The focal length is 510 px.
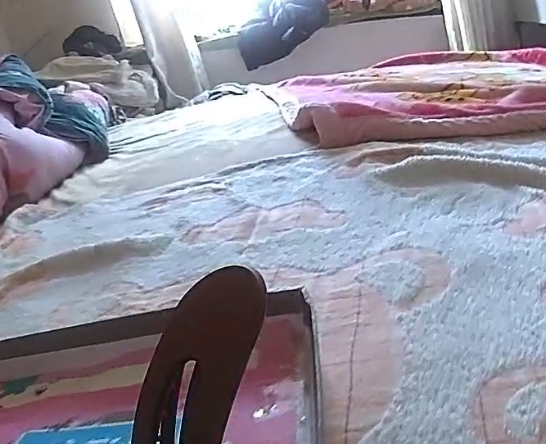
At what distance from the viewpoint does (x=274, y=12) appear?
267.6 centimetres

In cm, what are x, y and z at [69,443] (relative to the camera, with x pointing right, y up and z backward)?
(-12.6, -13.6, -27.4)

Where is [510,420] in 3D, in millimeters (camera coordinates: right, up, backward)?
(130, -96, -231)

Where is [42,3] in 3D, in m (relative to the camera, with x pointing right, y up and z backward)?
(-1.283, 1.387, -2.597)

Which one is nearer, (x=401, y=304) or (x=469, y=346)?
(x=469, y=346)

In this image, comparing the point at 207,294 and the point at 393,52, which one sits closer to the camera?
the point at 207,294

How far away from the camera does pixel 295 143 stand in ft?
2.748

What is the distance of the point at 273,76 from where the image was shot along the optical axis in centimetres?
275.7

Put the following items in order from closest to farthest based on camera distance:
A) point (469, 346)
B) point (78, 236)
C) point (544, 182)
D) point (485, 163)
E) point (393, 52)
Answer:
point (469, 346) → point (544, 182) → point (485, 163) → point (78, 236) → point (393, 52)

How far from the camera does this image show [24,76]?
1.224 meters

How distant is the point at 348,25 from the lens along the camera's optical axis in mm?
2657

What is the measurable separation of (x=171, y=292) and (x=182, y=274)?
31 millimetres

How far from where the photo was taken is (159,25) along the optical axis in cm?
250.9

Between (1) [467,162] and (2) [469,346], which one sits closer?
(2) [469,346]

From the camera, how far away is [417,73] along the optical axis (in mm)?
1290

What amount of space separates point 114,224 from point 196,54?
2.201 meters

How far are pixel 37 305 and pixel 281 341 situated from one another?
313 millimetres

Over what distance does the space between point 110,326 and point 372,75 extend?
3.936 ft

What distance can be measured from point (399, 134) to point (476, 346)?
48.1cm

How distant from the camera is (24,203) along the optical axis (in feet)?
3.077

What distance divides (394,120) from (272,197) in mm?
254

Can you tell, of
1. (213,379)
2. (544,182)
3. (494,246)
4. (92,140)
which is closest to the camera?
(213,379)

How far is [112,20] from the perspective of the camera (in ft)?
8.548
